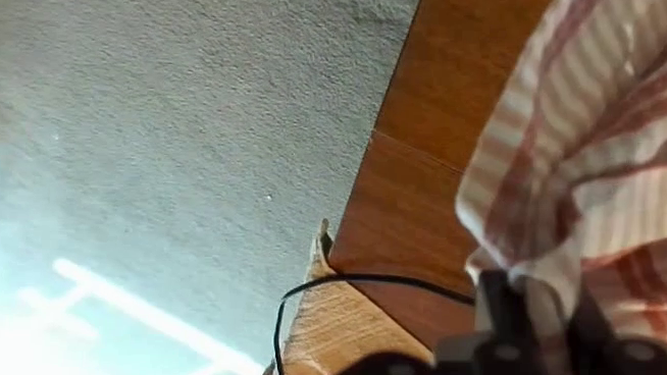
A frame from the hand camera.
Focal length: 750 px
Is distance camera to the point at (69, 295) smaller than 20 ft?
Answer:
yep
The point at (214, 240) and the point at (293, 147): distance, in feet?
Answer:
1.6 ft
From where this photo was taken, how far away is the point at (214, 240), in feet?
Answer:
6.6 ft
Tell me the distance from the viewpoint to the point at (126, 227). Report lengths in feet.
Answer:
7.0 ft
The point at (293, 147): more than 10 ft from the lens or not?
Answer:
nope
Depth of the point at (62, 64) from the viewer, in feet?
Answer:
5.8 ft
